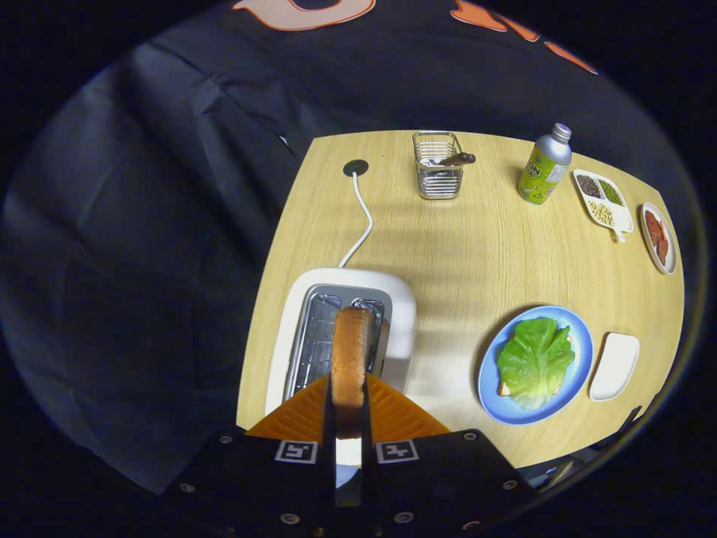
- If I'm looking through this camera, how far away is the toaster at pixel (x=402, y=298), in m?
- 0.205m
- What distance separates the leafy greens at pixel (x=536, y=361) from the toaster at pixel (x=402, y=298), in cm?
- 23.4cm
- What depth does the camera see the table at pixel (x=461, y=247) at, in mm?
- 371mm
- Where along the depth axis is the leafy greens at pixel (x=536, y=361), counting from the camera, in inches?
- 9.5in
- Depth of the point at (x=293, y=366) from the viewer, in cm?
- 21.1cm
